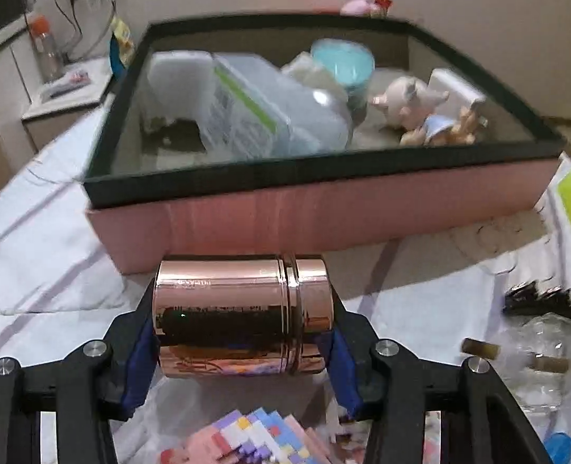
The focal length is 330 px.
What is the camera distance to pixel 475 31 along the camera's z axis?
123.3 centimetres

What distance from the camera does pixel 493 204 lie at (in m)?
0.163

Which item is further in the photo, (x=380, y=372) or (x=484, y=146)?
(x=484, y=146)

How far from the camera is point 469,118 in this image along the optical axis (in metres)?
0.167

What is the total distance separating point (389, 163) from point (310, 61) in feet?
0.328

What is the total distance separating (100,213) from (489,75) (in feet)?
0.926

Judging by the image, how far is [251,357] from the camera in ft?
0.295

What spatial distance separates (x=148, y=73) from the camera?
6.93 inches

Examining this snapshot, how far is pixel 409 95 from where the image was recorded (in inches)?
7.44

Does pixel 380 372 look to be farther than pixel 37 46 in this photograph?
No

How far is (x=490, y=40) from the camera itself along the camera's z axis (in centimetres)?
128.4

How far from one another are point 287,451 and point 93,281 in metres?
0.114

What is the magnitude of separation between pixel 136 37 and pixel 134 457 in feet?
4.236

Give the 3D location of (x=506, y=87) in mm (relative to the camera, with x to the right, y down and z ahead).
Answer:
(176, -103, 190)

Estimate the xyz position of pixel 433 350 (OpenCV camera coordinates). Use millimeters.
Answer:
(67, 53, 127)

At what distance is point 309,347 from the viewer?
0.302 feet

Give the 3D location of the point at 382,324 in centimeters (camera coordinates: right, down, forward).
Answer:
(4.3, 4.0, 13.5)

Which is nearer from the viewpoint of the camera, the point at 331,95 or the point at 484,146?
the point at 484,146

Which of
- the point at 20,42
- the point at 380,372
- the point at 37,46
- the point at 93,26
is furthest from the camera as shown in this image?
the point at 93,26

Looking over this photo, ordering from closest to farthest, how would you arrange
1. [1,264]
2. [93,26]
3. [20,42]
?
1. [1,264]
2. [20,42]
3. [93,26]

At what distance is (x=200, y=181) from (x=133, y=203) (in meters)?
0.027

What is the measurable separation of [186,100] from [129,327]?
14.6 cm

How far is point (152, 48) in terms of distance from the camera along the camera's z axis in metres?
0.239
